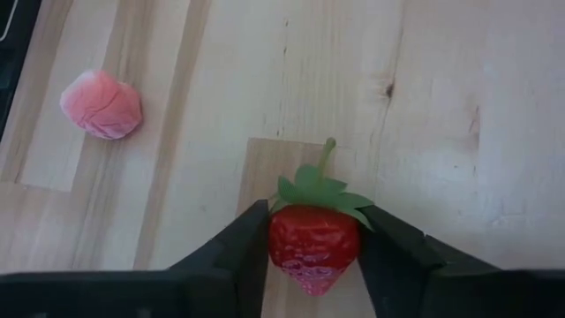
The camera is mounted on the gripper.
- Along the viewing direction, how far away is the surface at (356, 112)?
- 11.7cm
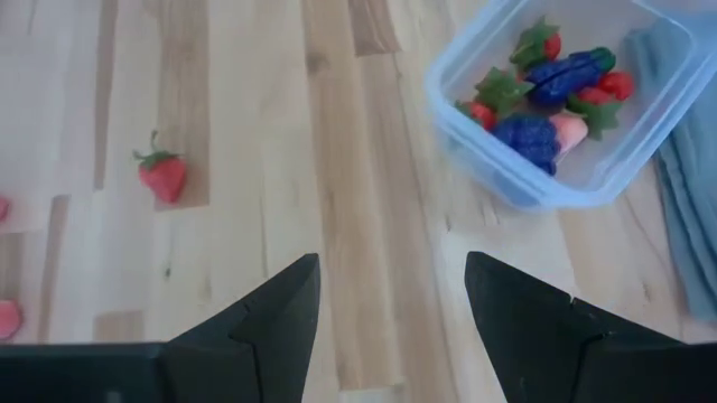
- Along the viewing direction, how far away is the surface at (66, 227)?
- 29.0cm
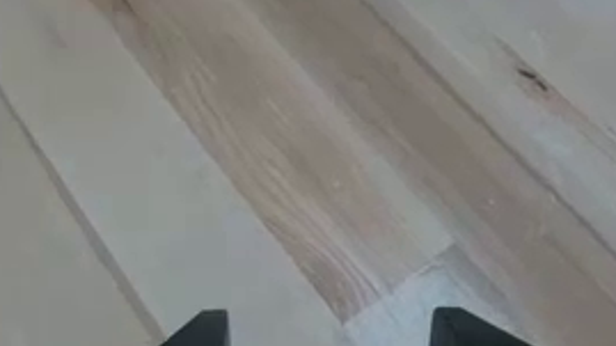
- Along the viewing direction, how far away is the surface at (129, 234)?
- 22.9cm
